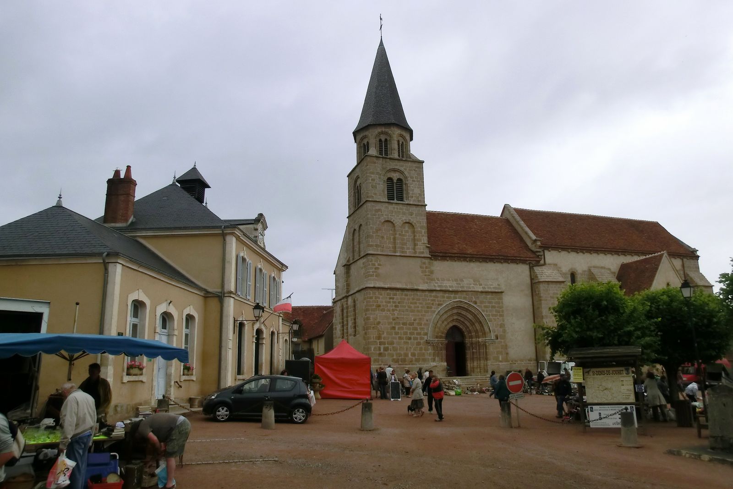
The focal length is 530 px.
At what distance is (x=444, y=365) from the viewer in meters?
28.9

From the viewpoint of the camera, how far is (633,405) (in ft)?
44.3

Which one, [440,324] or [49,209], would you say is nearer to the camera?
[49,209]

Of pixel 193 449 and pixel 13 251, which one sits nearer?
pixel 193 449

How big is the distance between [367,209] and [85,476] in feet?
78.0

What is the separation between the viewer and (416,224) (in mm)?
30375

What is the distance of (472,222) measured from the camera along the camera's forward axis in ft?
113

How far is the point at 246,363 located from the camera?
2081cm

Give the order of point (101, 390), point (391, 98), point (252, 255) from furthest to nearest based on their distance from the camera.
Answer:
point (391, 98), point (252, 255), point (101, 390)

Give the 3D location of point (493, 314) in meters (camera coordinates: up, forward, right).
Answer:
(-4.01, 30.50, 7.25)

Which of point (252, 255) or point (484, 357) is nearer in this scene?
point (252, 255)

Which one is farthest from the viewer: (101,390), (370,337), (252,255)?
(370,337)

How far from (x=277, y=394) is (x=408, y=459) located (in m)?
6.05

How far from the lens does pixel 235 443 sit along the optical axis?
1091cm

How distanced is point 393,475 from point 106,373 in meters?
8.22

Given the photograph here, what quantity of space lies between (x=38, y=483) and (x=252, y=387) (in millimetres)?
8188

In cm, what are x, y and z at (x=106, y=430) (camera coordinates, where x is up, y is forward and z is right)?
(-278, 797, -390)

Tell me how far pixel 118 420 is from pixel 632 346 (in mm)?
13187

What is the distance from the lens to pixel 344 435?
41.1ft

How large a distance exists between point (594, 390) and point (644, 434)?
4.90ft

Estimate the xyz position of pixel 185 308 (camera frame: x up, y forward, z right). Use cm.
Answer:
(-210, 1744, -592)

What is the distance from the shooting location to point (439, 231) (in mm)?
32500

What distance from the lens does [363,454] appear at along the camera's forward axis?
10.1 metres
